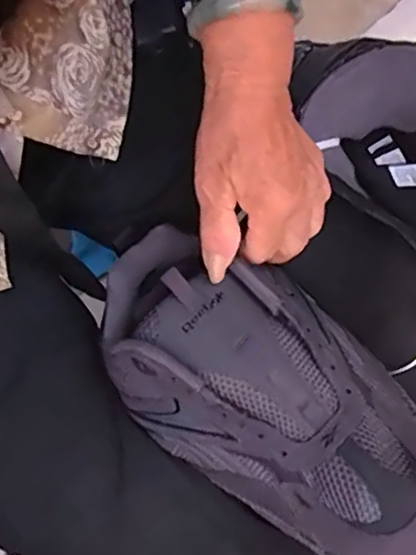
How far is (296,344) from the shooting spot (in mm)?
365

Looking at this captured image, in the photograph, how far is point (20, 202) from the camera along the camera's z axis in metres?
0.357

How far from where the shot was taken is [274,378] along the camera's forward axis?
0.350 metres

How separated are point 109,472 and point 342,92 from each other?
346 mm

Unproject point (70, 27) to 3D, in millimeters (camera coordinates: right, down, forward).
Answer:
(-82, -149, 371)

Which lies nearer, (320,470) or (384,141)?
(320,470)

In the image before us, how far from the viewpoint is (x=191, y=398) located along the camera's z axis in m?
0.356

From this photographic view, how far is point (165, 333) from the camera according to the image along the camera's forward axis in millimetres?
357

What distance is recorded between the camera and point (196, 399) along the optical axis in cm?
35.5

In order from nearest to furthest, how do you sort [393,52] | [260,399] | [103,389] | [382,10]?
[260,399], [103,389], [393,52], [382,10]

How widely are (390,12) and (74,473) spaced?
97.2 cm

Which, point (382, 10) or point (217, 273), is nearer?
point (217, 273)

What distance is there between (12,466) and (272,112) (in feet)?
0.801

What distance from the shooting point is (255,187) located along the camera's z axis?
0.341 metres

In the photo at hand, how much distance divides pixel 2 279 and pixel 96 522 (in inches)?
6.19

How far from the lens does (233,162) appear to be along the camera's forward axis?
1.107 ft

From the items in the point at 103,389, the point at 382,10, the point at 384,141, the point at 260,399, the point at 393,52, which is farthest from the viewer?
the point at 382,10

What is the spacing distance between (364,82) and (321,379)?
10.41 inches

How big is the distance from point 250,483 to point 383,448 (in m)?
0.085

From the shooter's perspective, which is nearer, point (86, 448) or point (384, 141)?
point (86, 448)

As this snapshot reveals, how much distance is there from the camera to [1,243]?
39.3cm

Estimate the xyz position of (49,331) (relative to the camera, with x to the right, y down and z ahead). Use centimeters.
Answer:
(-10.0, 3.4, 40.0)

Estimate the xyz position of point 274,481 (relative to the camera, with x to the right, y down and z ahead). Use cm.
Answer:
(4.0, 11.9, 36.7)
